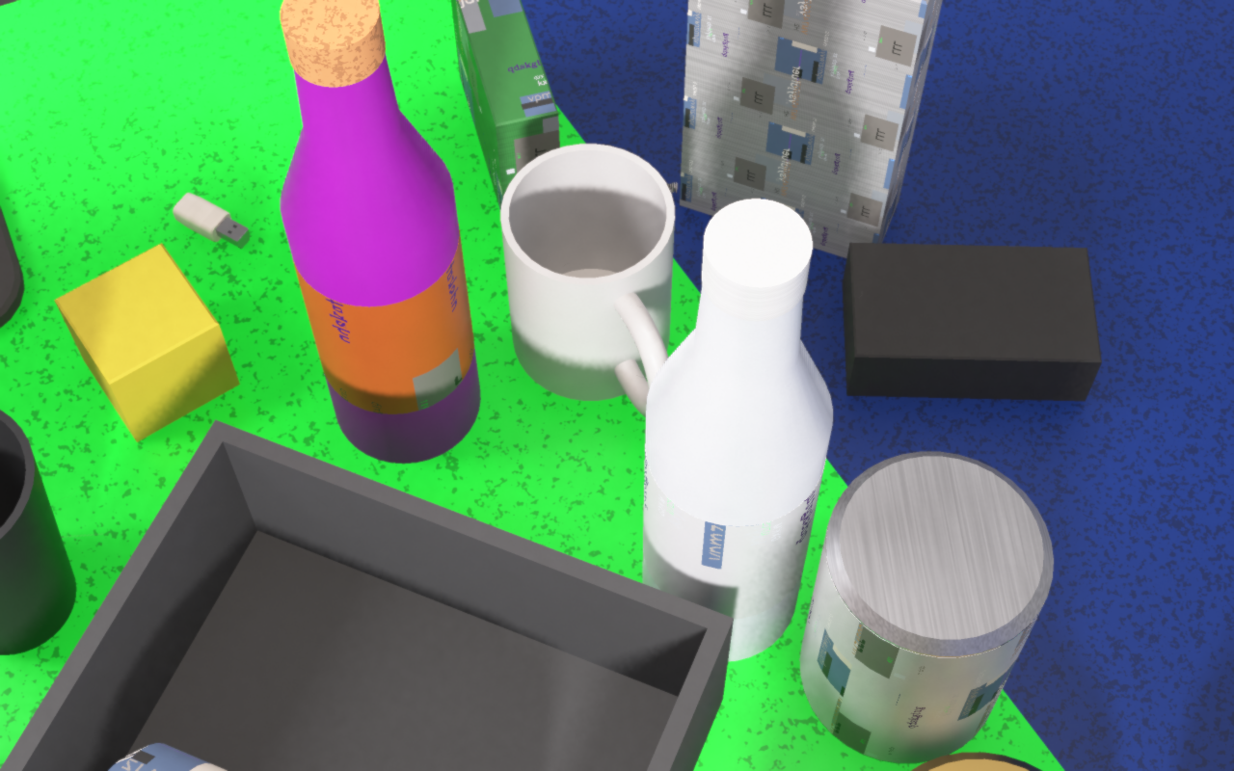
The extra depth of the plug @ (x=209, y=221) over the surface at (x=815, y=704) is 11.4 centimeters.
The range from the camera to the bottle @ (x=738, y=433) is 55.1 centimeters.
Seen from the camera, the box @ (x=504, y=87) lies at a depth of 73.8 centimeters.
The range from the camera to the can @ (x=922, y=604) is 57.8 centimeters.
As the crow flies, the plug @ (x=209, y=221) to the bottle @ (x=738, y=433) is 32.2 centimeters.
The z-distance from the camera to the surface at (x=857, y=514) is 59.4 centimeters.
